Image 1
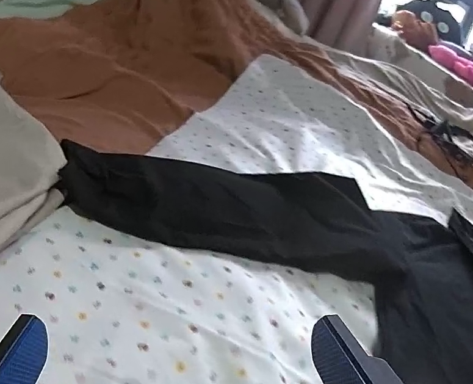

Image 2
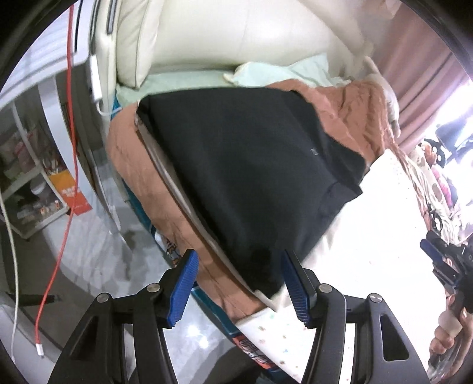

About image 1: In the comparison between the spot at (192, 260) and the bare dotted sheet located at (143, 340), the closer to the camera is the bare dotted sheet located at (143, 340).
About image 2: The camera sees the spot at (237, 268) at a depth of 15 cm.
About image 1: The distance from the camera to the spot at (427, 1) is 184 cm.
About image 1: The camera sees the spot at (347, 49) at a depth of 149 cm.
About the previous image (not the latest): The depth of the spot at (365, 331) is 36 cm.
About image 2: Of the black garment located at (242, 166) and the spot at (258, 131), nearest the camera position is the black garment located at (242, 166).
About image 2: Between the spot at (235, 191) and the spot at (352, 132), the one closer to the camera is the spot at (235, 191).
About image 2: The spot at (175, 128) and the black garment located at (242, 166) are 8 cm apart.
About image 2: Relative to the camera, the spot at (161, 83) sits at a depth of 33 cm.
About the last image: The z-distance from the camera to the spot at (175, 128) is 16 cm.
